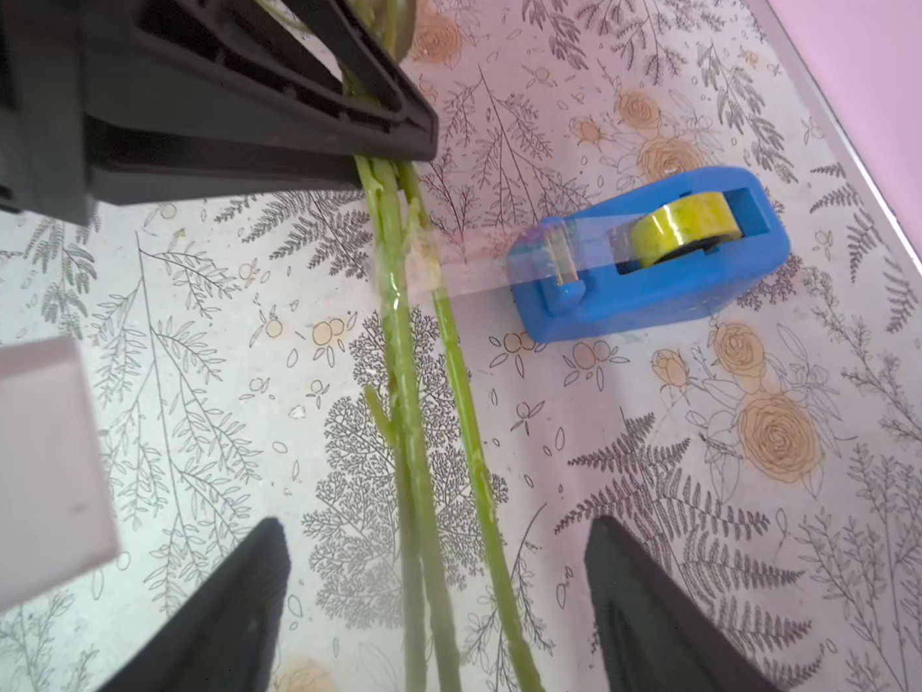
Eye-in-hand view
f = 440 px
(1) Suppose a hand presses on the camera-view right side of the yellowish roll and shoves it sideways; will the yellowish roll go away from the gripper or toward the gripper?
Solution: toward the gripper
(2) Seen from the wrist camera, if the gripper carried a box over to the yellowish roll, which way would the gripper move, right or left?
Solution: right
